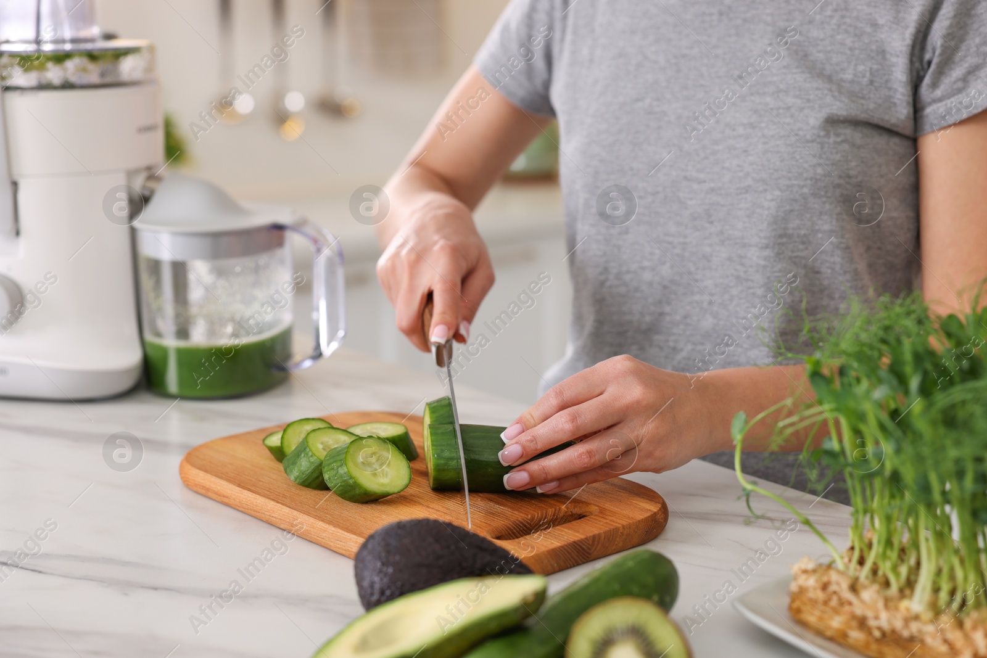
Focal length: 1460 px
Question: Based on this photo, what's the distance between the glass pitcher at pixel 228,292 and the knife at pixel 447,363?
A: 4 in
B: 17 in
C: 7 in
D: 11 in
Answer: D: 11 in

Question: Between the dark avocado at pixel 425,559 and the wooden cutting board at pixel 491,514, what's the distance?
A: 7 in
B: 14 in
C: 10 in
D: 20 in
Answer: A: 7 in

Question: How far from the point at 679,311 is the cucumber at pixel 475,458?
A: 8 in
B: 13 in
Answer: B: 13 in

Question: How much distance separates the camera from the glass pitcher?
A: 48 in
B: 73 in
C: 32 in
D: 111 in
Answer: A: 48 in

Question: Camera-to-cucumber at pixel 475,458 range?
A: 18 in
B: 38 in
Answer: B: 38 in

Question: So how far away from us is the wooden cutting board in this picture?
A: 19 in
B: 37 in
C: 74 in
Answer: B: 37 in

